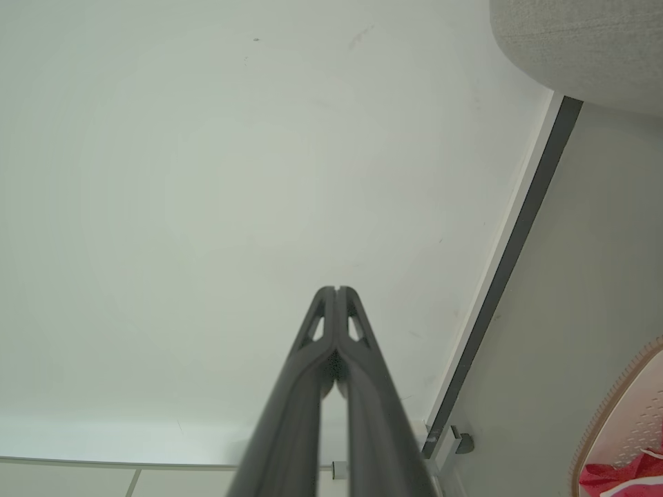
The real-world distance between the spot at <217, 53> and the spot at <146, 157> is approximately 227 mm.
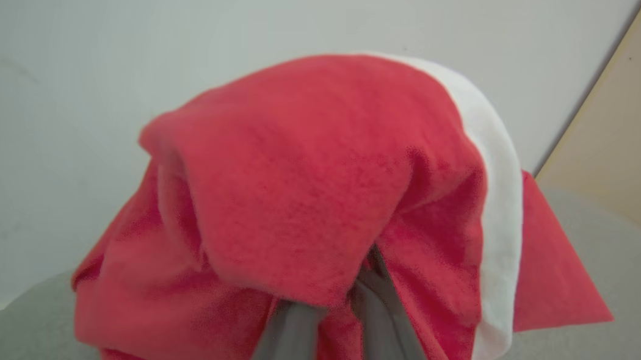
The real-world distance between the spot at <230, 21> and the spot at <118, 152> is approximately 222 mm.
